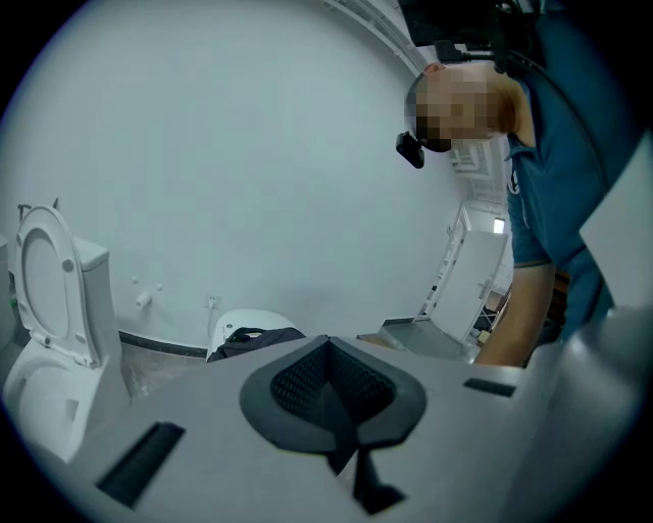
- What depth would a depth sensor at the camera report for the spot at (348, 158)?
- 81.5 cm
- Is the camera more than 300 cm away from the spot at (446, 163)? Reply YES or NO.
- NO
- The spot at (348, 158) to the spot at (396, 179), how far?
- 47.6 cm
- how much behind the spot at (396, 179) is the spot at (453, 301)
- 129.0 cm
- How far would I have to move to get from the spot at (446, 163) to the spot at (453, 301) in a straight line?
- 233.9 cm
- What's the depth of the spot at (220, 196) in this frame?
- 58.1 cm
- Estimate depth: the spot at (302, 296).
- 95.7 cm
